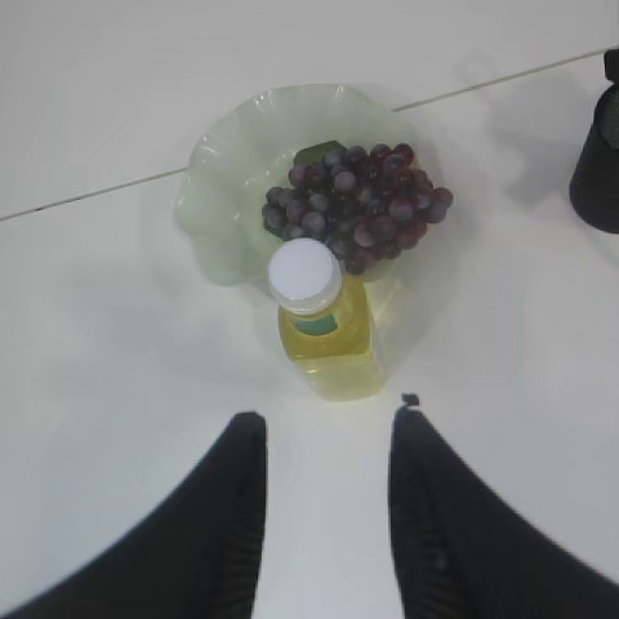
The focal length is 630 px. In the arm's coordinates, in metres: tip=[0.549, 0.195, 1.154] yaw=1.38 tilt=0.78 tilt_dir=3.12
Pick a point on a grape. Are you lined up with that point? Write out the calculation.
Grape: pixel (344, 181)
Going straight down, the gripper lands at: (407, 539)
Error right in the picture: about -0.034 m
Error up in the picture: about 0.267 m
Picture right, in the arm's axes = (cos(yaw), sin(yaw)) = (cos(1.38), sin(1.38)) = (0.190, 0.982)
Picture up, in the arm's axes = (-sin(yaw), cos(yaw)) = (-0.982, 0.190)
Move = error right * picture right + error up * picture up = -0.034 * (0.190, 0.982) + 0.267 * (-0.982, 0.190) = (-0.269, 0.017) m
Goal = tip + move = (0.549, 0.195) + (-0.269, 0.017) = (0.280, 0.212) m
Length of the move = sqrt((-0.269)^2 + 0.017^2) = 0.270 m
Lined up (within 0.02 m)? 0.270 >= 0.02, so no
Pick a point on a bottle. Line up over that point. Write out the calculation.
Bottle: pixel (324, 315)
Going straight down, the gripper lands at: (407, 539)
Error right in the picture: about -0.037 m
Error up in the picture: about 0.117 m
Picture right, in the arm's axes = (cos(yaw), sin(yaw)) = (cos(1.38), sin(1.38)) = (0.190, 0.982)
Picture up, in the arm's axes = (-sin(yaw), cos(yaw)) = (-0.982, 0.190)
Move = error right * picture right + error up * picture up = -0.037 * (0.190, 0.982) + 0.117 * (-0.982, 0.190) = (-0.122, -0.014) m
Goal = tip + move = (0.549, 0.195) + (-0.122, -0.014) = (0.427, 0.181) m
Length of the move = sqrt((-0.122)^2 + (-0.014)^2) = 0.123 m
Already lined up (within 0.02 m)? 0.123 >= 0.02, so no
